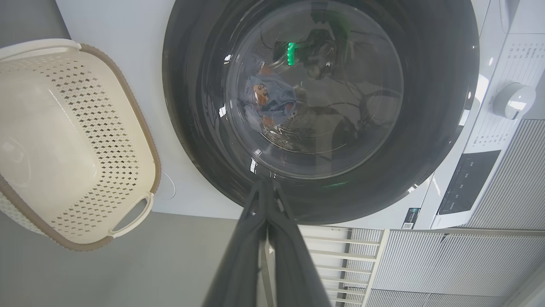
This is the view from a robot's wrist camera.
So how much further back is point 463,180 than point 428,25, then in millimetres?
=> 107 mm.
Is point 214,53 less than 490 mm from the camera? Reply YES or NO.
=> YES.
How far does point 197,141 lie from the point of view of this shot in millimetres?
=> 352 mm.
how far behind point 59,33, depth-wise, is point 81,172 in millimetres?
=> 55 mm.
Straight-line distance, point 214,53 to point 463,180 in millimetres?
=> 459 mm.
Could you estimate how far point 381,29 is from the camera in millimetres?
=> 270 mm.
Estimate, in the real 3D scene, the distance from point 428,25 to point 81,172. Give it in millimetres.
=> 617 mm.
